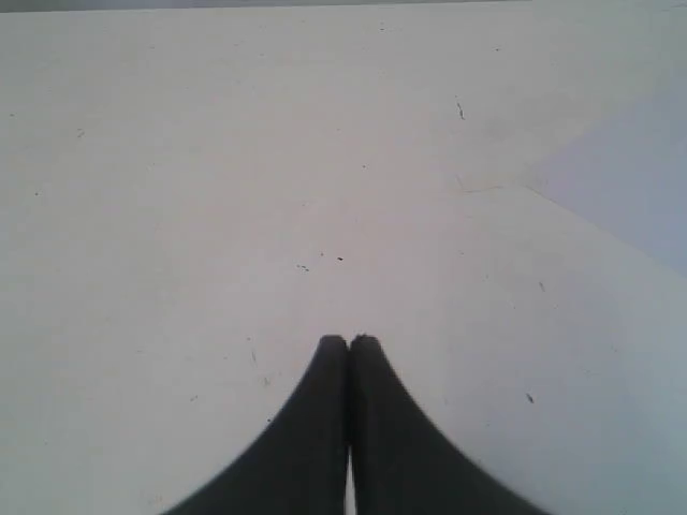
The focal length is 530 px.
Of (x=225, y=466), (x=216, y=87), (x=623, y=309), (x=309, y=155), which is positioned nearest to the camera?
(x=225, y=466)

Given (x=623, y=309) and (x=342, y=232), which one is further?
(x=342, y=232)

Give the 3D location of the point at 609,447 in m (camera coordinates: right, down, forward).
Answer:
(0.119, 0.095, 0.237)

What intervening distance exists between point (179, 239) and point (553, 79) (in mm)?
370

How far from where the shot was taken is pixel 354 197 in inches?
14.94

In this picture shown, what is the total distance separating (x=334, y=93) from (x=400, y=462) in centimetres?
45.3

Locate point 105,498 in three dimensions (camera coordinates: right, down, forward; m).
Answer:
(-0.104, 0.117, 0.236)

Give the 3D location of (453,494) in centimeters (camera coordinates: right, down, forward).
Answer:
(1.3, 3.1, 6.3)

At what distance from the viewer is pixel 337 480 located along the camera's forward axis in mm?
67

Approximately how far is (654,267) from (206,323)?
26.6 centimetres

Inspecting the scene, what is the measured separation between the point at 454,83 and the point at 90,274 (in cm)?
35.5

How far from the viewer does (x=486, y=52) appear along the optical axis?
0.545 m

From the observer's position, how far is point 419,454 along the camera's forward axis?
0.073m

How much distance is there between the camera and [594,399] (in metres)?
0.255

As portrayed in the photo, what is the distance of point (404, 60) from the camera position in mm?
538

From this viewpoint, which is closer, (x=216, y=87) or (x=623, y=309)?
(x=623, y=309)

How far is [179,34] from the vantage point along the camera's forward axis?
0.600 meters

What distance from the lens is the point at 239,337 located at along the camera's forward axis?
0.291 m

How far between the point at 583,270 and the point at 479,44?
325mm

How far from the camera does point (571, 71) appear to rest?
510 millimetres

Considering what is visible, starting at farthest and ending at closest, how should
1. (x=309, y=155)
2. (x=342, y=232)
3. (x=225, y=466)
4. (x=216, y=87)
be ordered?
(x=216, y=87) > (x=309, y=155) > (x=342, y=232) > (x=225, y=466)

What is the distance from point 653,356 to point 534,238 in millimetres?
98

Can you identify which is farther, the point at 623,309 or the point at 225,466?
the point at 623,309
